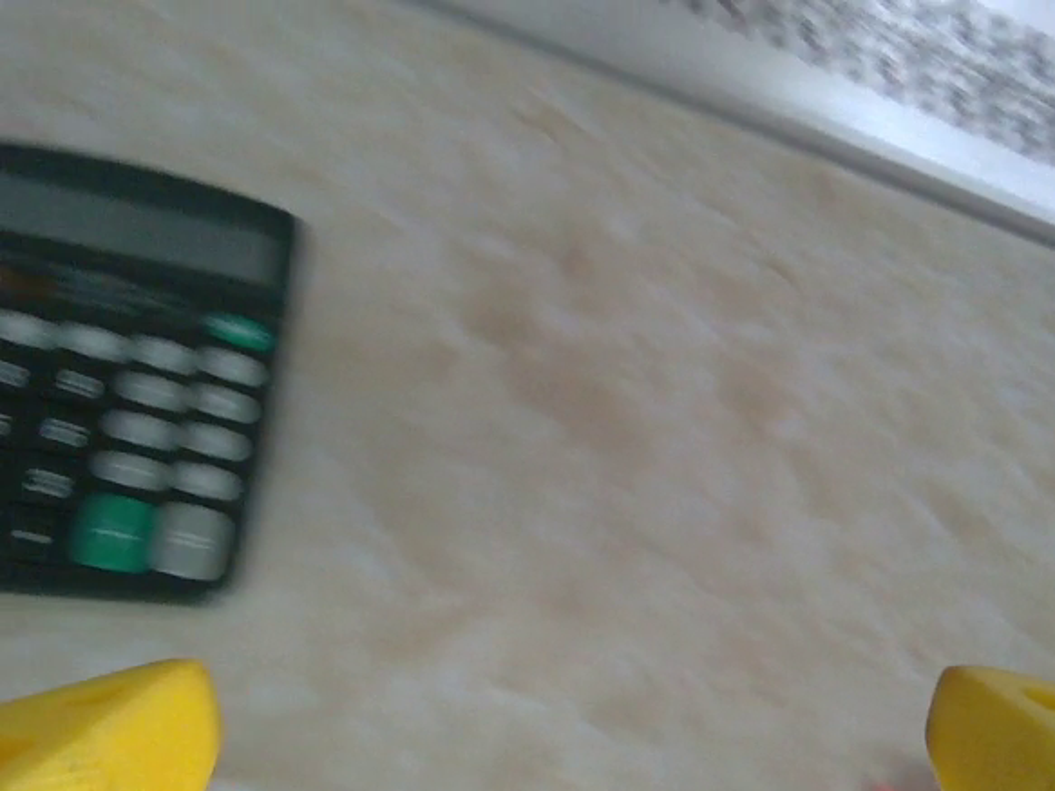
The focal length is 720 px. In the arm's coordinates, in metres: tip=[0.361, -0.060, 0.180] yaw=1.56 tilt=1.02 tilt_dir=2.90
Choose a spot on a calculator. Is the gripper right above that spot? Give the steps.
Calculator: pixel (127, 455)
Where the gripper would land: (383, 786)
Error right in the picture ≈ -0.098 m
Error up in the picture ≈ 0.091 m
Picture right, in the arm's axes = (cos(yaw), sin(yaw)) = (cos(1.56), sin(1.56)) = (0.011, 1.000)
Picture up, in the arm's axes = (-sin(yaw), cos(yaw)) = (-1.000, 0.011)
Move = error right × picture right + error up × picture up = -0.098 × (0.011, 1.000) + 0.091 × (-1.000, 0.011) = (-0.092, -0.097) m
Target = tip + move = (0.361, -0.060) + (-0.092, -0.097) = (0.269, -0.157) m
Distance to move = √((-0.092)² + (-0.097)²) = 0.134 m
Lined up (within 0.02 m)? 0.134 ≥ 0.02, so no
